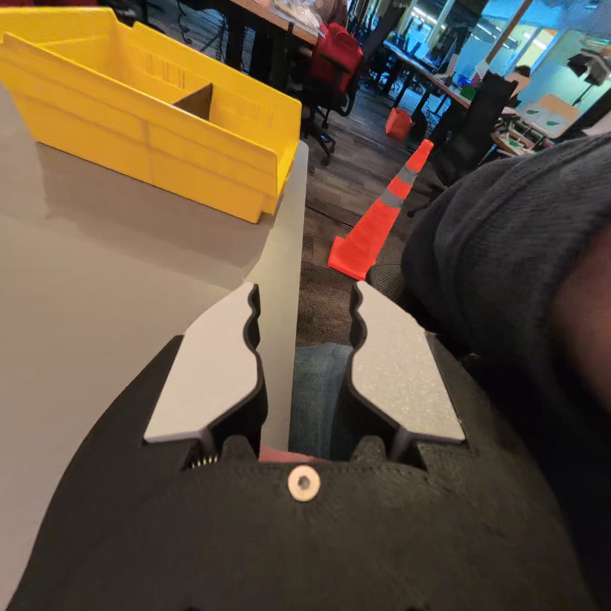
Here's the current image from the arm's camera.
Q: Depth-wise, the spot at pixel x=417, y=432 or the spot at pixel x=401, y=230: which comes first?
A: the spot at pixel x=417, y=432
Q: Please estimate how far the spot at pixel x=417, y=432 lies from the spot at pixel x=537, y=284.
A: 5.7 centimetres
Q: Is the distance from the camera to the spot at pixel x=505, y=340 smaller than the distance from the camera to the desk at x=99, y=314? Return a boolean.
A: true
Q: Identify whichever of the spot at pixel x=522, y=96 and the spot at pixel x=41, y=188 lies farther from the camera.
A: the spot at pixel x=522, y=96
Q: What's the depth to the spot at pixel x=537, y=284?
A: 7.6 centimetres
Q: Checking: how far is the spot at pixel x=477, y=72 from my camera right now?
A: 381.5 centimetres
